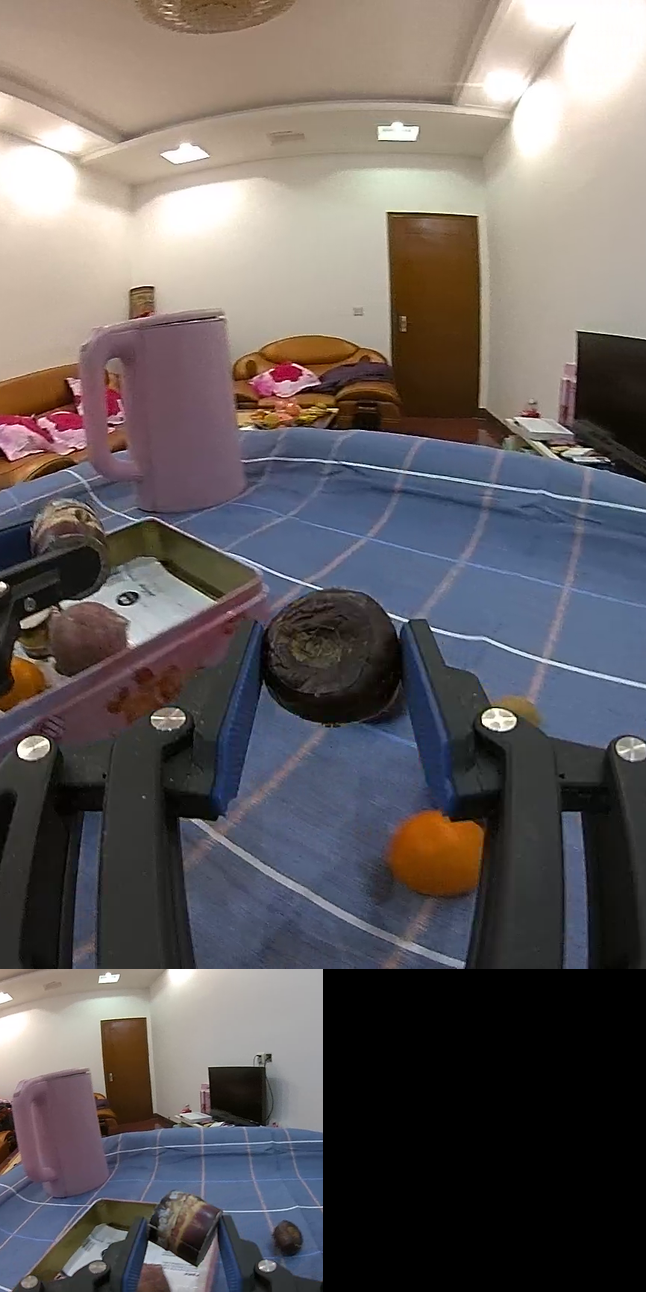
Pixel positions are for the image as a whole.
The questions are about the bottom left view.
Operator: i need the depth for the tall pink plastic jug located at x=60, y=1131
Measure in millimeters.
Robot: 336 mm.
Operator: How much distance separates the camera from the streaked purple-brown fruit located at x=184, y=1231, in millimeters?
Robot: 108 mm.
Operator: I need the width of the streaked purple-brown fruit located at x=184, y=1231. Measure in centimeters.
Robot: 3.2 cm.
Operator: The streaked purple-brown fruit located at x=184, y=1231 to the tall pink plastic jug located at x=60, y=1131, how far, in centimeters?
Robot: 31.4 cm.
